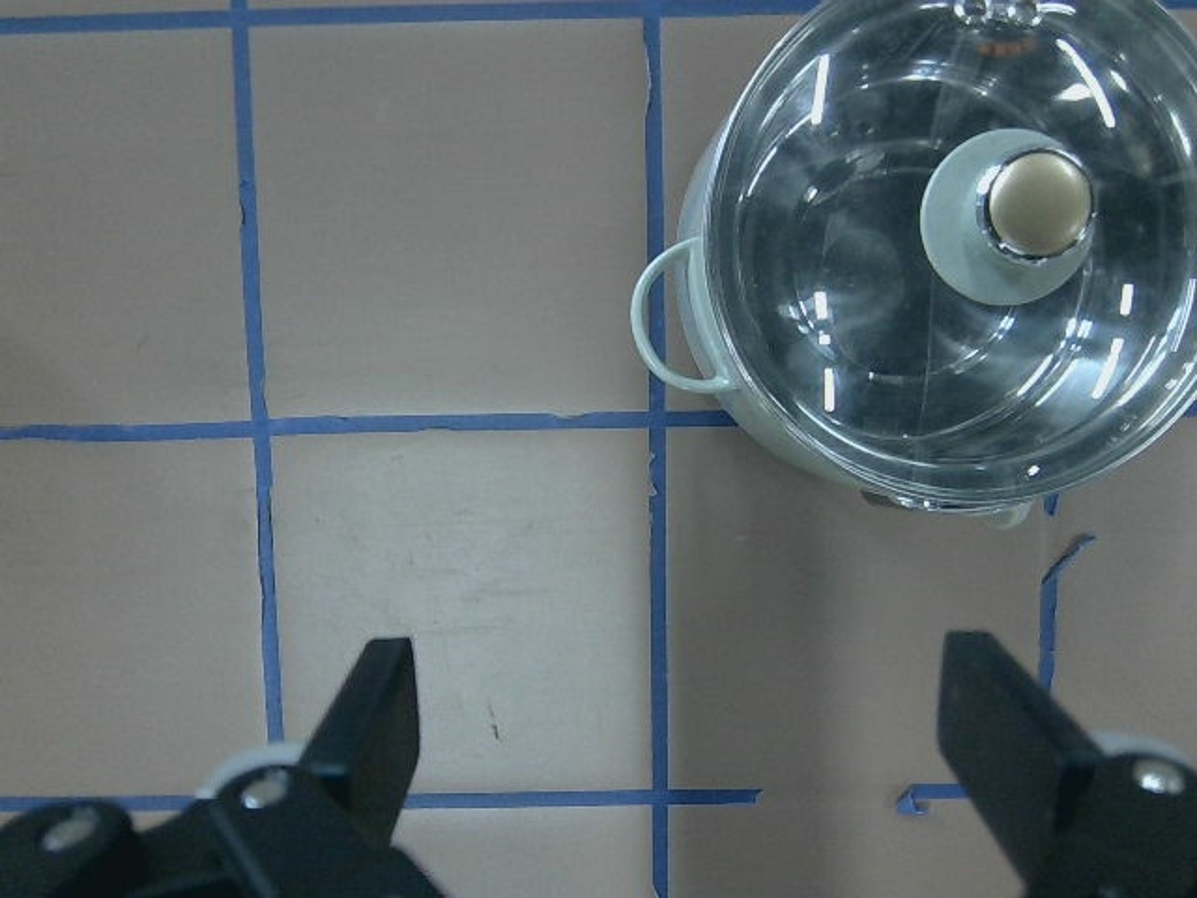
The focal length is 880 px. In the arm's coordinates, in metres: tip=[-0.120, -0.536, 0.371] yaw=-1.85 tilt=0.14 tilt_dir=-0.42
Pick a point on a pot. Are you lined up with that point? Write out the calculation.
Pot: pixel (932, 257)
Going straight down, the gripper lands at: (635, 470)
Offset right in the image ~ 0.117 m
Offset up in the image ~ 0.100 m
Image right, in the arm's axes = (cos(yaw), sin(yaw)) = (cos(-1.85), sin(-1.85)) = (-0.276, -0.961)
Image up, in the arm's axes = (-sin(yaw), cos(yaw)) = (0.961, -0.276)
Move = offset right * image right + offset up * image up = 0.117 * (-0.276, -0.961) + 0.100 * (0.961, -0.276) = (0.064, -0.140) m
Target = tip + move = (-0.120, -0.536) + (0.064, -0.140) = (-0.056, -0.676) m
Length of the move = sqrt(0.064**2 + (-0.140)**2) = 0.154 m
Lined up (within 0.02 m)? 0.154 >= 0.02, so no
